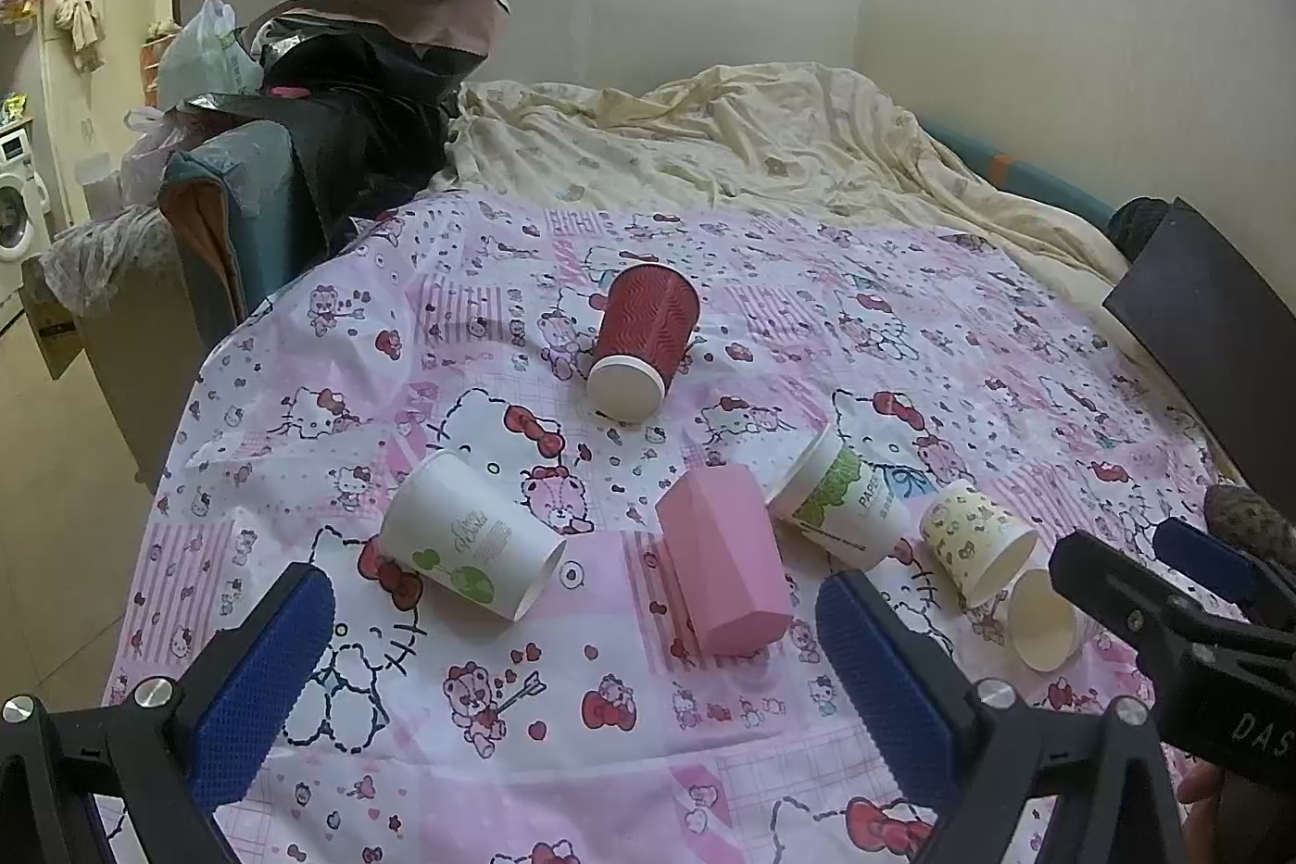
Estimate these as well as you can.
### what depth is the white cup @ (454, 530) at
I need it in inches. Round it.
roughly 11 inches

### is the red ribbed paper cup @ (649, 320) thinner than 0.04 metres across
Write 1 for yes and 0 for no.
0

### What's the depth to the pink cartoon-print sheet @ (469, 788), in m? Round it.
roughly 0.22 metres

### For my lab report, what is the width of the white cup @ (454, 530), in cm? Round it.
roughly 6 centimetres

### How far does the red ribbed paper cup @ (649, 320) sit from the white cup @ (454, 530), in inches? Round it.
roughly 10 inches

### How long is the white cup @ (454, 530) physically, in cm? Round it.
roughly 9 centimetres

